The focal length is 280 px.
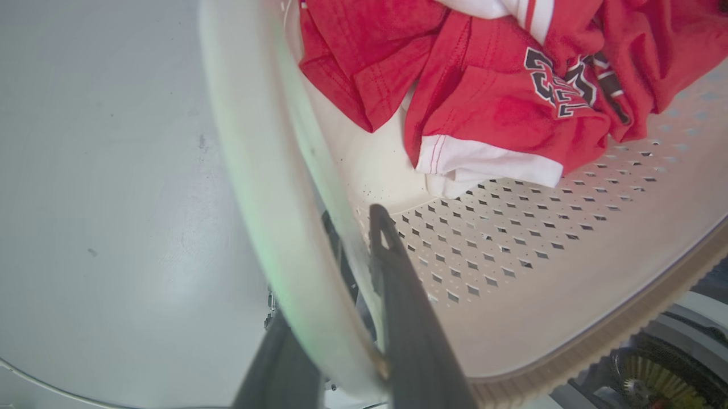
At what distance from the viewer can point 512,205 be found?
0.233 metres

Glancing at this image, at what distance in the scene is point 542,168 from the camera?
0.733 feet

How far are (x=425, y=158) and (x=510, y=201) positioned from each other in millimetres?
81

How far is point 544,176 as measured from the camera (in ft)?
0.735

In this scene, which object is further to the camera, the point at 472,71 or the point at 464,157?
the point at 464,157

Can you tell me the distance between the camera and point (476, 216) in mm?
236

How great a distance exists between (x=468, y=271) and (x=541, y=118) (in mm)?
134

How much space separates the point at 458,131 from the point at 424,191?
64 millimetres

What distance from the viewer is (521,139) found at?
22.5 cm

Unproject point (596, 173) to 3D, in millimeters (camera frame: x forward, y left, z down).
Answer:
(227, -195, -17)

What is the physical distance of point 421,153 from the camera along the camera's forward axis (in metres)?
0.245

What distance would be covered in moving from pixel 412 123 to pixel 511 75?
8.0 centimetres

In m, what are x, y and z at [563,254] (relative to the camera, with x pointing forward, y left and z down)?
(0.185, -0.136, 0.041)

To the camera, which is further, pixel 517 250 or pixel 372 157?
pixel 372 157

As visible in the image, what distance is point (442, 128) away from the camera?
23.2cm

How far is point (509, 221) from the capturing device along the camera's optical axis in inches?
8.74

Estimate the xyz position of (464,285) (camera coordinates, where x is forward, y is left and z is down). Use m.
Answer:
(0.186, -0.068, 0.061)

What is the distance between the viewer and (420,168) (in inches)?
9.94

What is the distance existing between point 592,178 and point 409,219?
0.155 meters

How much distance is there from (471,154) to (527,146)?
44 mm

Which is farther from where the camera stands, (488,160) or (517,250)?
(488,160)
